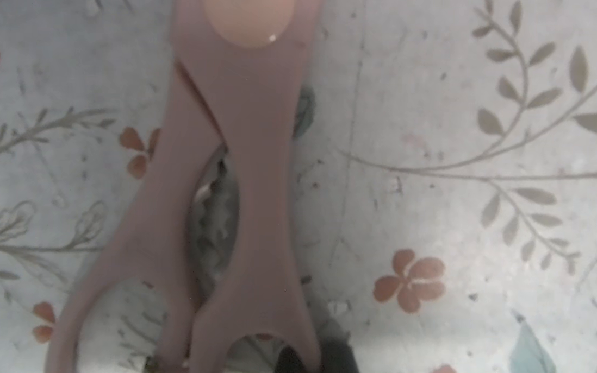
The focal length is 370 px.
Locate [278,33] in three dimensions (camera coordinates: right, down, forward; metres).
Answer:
(-0.004, -0.028, 0.068)

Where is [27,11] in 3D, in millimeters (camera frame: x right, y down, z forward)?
(-55, -34, 75)

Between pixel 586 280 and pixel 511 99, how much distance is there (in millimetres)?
46

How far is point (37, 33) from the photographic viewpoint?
7.6 centimetres

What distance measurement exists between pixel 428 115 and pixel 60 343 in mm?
107

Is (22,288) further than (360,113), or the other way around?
(22,288)

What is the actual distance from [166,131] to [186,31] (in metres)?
0.020

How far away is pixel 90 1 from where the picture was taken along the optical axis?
0.073 metres

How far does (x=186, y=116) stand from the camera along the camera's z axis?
76 mm

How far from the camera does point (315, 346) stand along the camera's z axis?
9.0cm

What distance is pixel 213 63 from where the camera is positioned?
70 millimetres

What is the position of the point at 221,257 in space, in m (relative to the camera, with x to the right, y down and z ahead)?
(-0.019, 0.016, 0.091)

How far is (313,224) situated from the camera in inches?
3.39

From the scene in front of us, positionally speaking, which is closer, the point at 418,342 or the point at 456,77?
the point at 456,77

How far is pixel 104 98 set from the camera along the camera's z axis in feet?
0.261

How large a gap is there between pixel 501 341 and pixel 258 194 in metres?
0.071

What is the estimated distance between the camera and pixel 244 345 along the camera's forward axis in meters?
0.100

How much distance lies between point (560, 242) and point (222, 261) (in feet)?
0.261

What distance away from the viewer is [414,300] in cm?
9.1

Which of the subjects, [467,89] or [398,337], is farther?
[398,337]

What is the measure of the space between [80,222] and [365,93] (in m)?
0.073
